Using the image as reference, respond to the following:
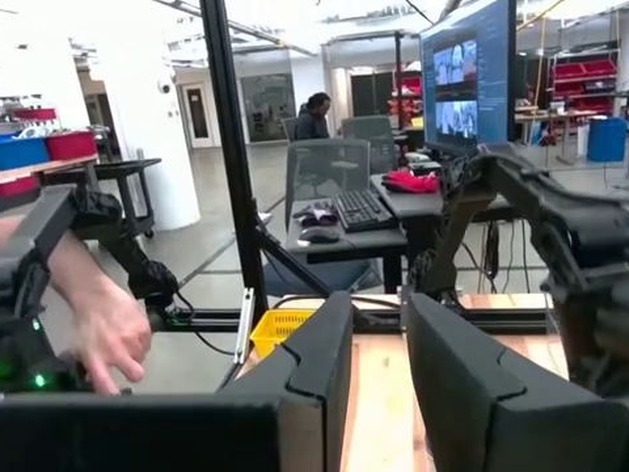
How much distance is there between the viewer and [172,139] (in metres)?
4.208

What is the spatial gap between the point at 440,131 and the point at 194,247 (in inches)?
120.45

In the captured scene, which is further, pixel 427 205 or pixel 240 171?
pixel 427 205

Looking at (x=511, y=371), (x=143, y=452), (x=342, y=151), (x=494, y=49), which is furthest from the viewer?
(x=342, y=151)

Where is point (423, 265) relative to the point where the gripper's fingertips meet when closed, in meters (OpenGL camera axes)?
(0.190, -0.036, -0.682)

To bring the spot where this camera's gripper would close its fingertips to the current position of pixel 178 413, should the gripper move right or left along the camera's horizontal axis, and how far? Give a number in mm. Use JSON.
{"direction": "left", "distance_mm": 28}

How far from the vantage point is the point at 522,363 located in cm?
6.6

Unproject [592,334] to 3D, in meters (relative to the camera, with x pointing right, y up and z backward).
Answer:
(0.237, -0.084, -0.344)

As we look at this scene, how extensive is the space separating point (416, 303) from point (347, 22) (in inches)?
214.74

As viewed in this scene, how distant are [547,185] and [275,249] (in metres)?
0.549

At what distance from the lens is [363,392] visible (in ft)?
2.309

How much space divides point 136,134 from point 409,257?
3.586 metres

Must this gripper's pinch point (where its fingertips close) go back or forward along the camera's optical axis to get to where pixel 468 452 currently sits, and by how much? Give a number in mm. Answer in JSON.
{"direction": "back", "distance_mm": 42}

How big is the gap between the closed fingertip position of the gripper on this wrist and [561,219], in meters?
0.326

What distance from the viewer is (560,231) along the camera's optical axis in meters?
0.363

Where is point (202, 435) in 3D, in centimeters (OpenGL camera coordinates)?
(-0.9, -1.6, -3.5)

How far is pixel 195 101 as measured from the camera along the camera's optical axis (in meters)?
5.133

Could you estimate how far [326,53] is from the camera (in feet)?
16.746

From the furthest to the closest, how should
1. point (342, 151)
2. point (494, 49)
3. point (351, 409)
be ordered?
point (342, 151), point (494, 49), point (351, 409)

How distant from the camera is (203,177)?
5.340 metres

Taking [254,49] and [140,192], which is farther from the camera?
[254,49]

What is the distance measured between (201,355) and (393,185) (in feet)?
5.103

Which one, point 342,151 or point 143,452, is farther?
point 342,151

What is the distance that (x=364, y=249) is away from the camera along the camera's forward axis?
1.219 meters

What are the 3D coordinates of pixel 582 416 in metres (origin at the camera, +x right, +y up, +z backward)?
(0.026, -0.017, -0.039)

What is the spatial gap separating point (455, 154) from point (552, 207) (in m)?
1.021

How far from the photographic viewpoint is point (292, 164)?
7.608 ft
